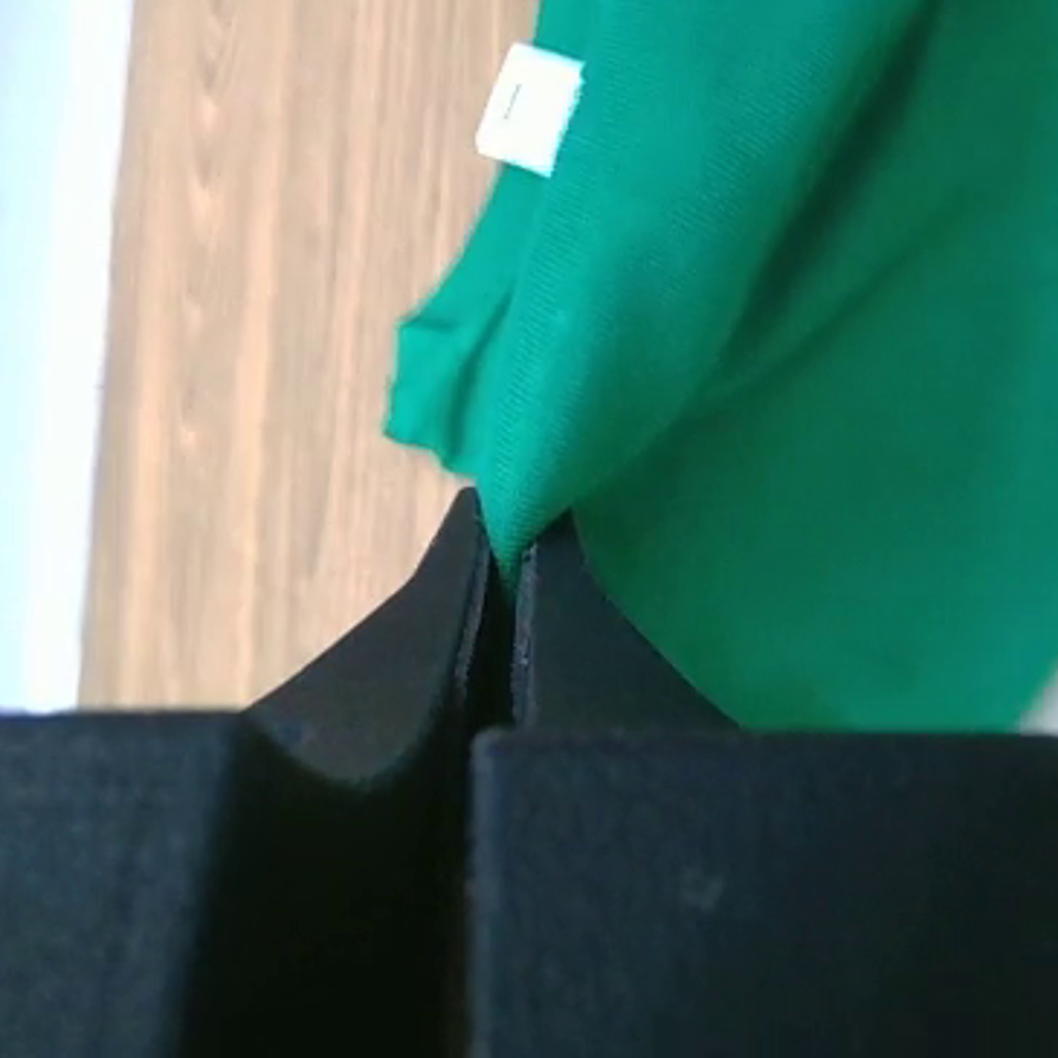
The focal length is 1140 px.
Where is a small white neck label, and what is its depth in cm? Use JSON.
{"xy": [540, 85], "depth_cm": 33.8}
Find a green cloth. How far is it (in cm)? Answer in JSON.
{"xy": [1004, 7], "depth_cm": 21.3}
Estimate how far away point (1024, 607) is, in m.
0.246
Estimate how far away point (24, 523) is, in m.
0.494
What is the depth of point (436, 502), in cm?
36.4
